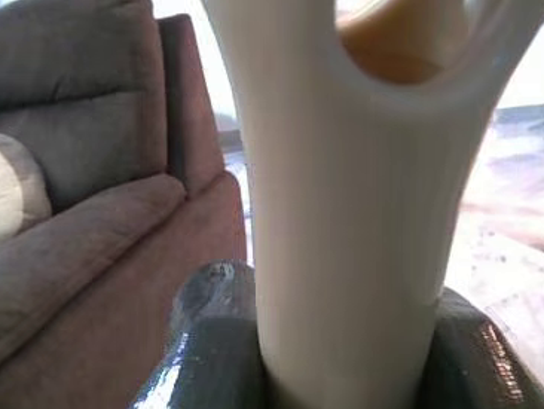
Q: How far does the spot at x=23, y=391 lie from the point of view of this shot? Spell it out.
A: Eighty centimetres.
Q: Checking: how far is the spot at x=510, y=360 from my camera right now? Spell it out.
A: Seven centimetres.
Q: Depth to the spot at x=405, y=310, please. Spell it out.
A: Six centimetres.
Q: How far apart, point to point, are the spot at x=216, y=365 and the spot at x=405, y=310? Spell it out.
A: Two centimetres.
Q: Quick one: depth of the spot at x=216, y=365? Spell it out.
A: Six centimetres.
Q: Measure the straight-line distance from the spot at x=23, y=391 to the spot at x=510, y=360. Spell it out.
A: Eighty-six centimetres.
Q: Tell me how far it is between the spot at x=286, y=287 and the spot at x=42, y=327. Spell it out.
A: Eighty-five centimetres.
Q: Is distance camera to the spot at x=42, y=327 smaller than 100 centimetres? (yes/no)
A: Yes.
